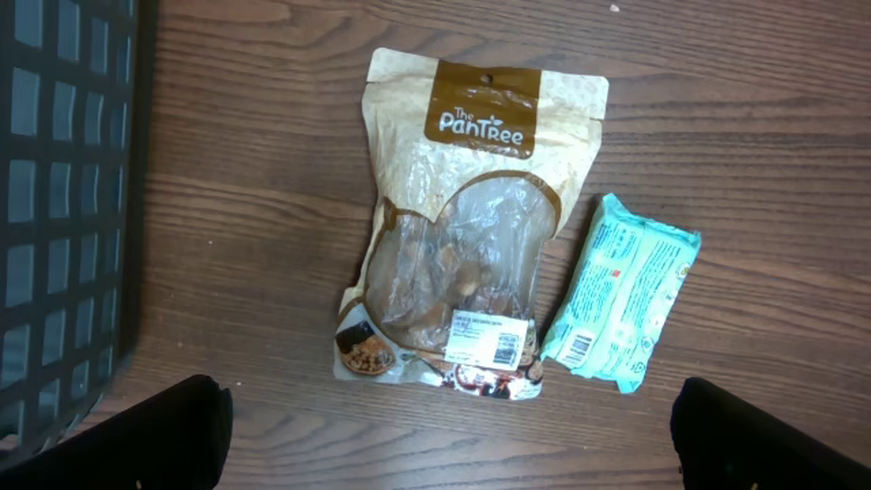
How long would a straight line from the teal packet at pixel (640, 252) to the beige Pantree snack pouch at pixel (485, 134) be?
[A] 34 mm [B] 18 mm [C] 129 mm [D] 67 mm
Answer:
[C] 129 mm
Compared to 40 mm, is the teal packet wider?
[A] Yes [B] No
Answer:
[A] Yes
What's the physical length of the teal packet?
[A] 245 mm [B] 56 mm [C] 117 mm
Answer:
[C] 117 mm
